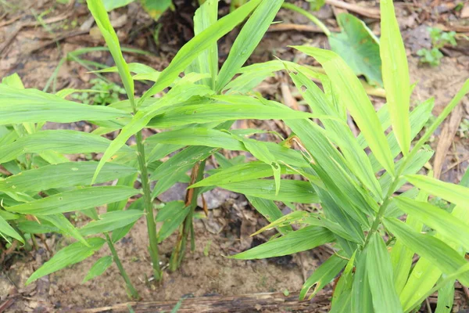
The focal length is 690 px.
Q: Next: overall length of the broad green leaf at x=223, y=113. Answer in cm. Use a full sentence.
A: End to end, the broad green leaf at x=223, y=113 spans about 17.4 cm.
Q: the plant stem at x=149, y=209, width
Answer in cm. Use a full sentence.
A: Width-wise, the plant stem at x=149, y=209 comes in at 1.0 cm.
Q: What would you say the width of the dry stick on ground at x=446, y=139 is, in cm? Use a full sentence.
A: The dry stick on ground at x=446, y=139 is approximately 2.1 cm in width.
